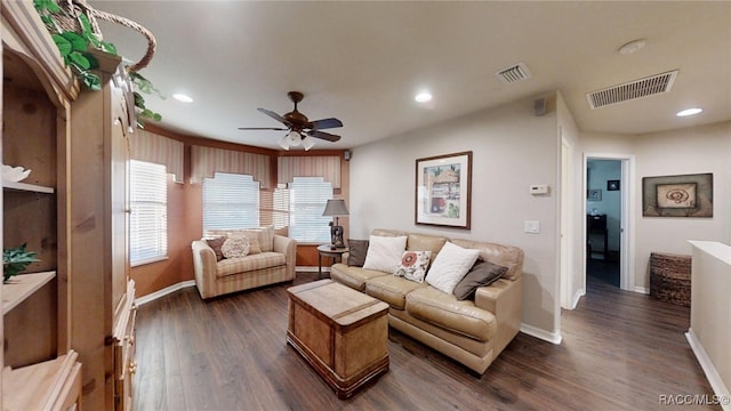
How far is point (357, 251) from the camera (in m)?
3.600
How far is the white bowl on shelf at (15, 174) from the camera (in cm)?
80.2
